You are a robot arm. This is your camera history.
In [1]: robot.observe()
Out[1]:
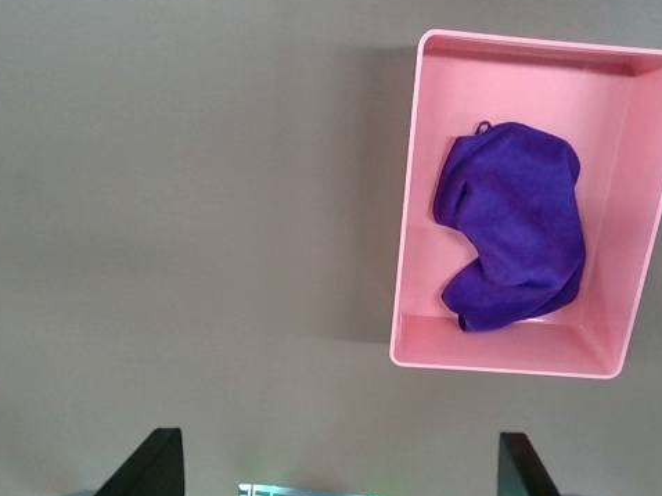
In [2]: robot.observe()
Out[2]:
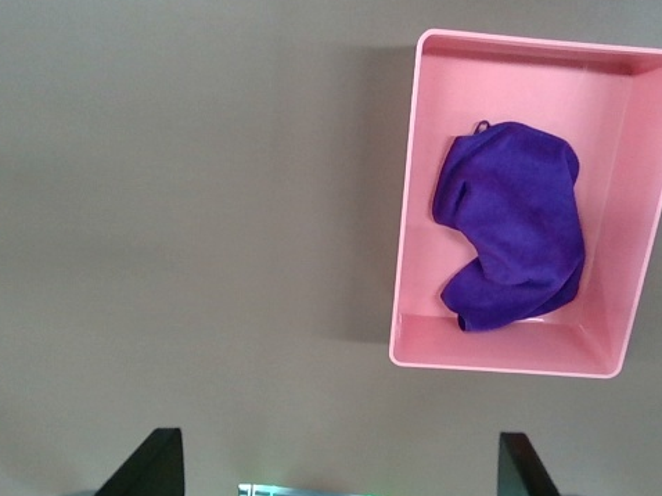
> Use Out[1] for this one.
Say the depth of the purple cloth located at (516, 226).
0.574 m
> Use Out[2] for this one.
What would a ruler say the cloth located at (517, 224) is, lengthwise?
0.223 m
